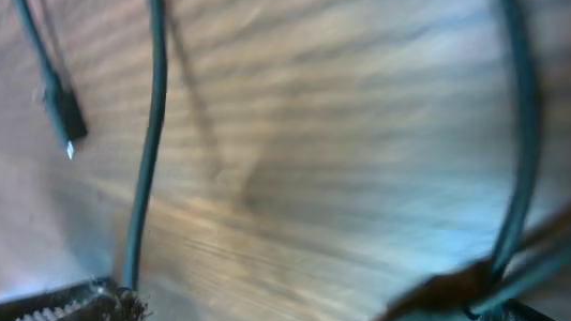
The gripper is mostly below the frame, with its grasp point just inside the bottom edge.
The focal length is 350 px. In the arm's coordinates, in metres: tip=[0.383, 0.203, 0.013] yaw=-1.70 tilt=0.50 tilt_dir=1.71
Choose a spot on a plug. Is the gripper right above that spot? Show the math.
Plug: at (64, 109)
Spot straight below the gripper: (352, 253)
Offset right in the image ≈ -0.136 m
Offset up in the image ≈ 0.026 m
Image right, in the arm's axes = (cos(yaw), sin(yaw)) = (cos(-1.70), sin(-1.70)) = (-0.129, -0.992)
Image up, in the arm's axes = (-sin(yaw), cos(yaw)) = (0.992, -0.129)
Move = offset right × image right + offset up × image up = -0.136 × (-0.129, -0.992) + 0.026 × (0.992, -0.129) = (0.043, 0.132) m
Goal = tip + move = (0.383, 0.203) + (0.043, 0.132) = (0.426, 0.335) m
Length of the move = √(0.043² + 0.132²) = 0.139 m
Lined up (within 0.02 m)? 0.139 ≥ 0.02, so no
